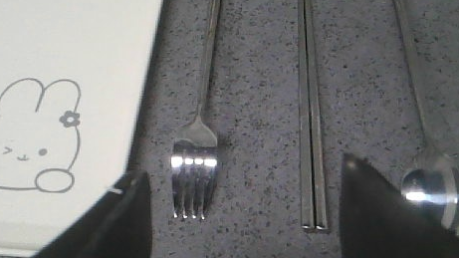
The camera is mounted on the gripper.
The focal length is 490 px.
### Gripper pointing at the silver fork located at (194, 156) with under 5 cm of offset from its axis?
nope

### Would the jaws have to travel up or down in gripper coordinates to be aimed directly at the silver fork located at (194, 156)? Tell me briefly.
It's down in the gripper's frame.

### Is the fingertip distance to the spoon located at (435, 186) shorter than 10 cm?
nope

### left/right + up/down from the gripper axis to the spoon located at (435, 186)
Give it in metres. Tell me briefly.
The gripper should go 0.10 m right and 0.08 m down.

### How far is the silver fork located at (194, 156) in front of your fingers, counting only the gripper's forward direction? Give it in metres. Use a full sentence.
To be level with the silver fork located at (194, 156), the gripper must still advance 0.14 m.

